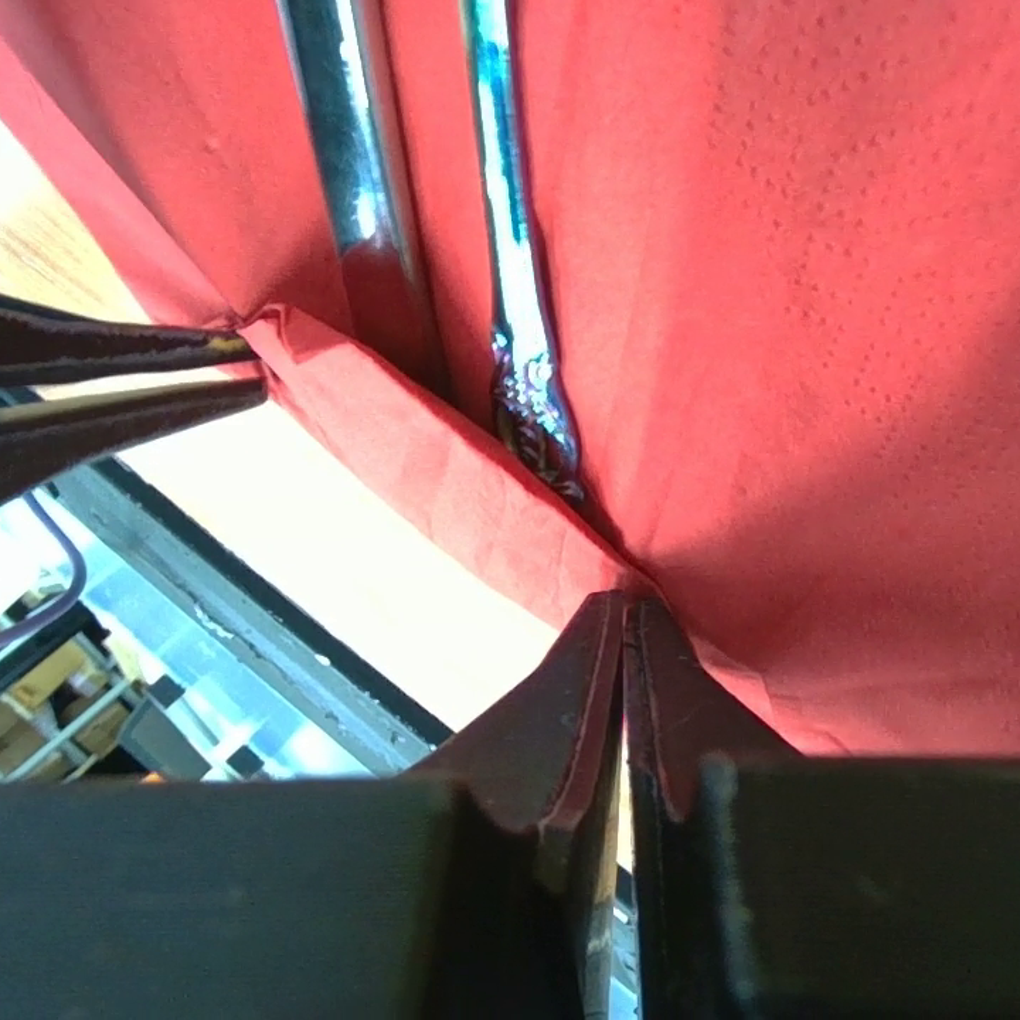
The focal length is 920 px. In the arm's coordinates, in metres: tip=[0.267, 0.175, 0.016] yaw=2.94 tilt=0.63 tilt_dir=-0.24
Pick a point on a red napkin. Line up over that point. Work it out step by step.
Red napkin: pixel (935, 363)
Spot straight below the gripper: (620, 612)
Gap right in the image ≈ 0.037 m
Gap up in the image ≈ 0.070 m
Image right, in the arm's axes = (cos(yaw), sin(yaw)) = (cos(2.94), sin(2.94)) = (-0.980, 0.200)
Image up, in the arm's axes = (-sin(yaw), cos(yaw)) = (-0.200, -0.980)
Move = gap right * image right + gap up * image up = 0.037 * (-0.980, 0.200) + 0.070 * (-0.200, -0.980) = (-0.050, -0.061) m
Target = tip + move = (0.267, 0.175) + (-0.050, -0.061) = (0.217, 0.114) m
Distance to move = sqrt((-0.050)^2 + (-0.061)^2) = 0.079 m
Already lined up (within 0.02 m)? 0.079 >= 0.02, so no
